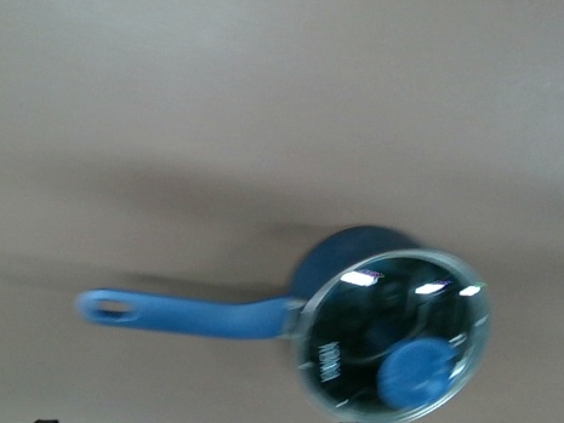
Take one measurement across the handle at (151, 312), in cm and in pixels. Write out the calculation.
Actual size: about 16.7 cm
Endpoints: (77, 309), (286, 319)
Apparent size = sqrt((286 - 77)^2 + (319 - 309)^2) = 209 px
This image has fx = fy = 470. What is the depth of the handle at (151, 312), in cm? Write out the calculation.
Distance = focal length * actual size / apparent size = 470 * 16.7 / 209 = 37.6 cm
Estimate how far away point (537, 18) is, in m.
0.403
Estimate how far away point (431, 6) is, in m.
0.391
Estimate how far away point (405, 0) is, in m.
0.388
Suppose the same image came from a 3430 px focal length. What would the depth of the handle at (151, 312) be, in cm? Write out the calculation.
Distance = focal length * actual size / apparent size = 3430 * 16.7 / 209 = 274.1 cm
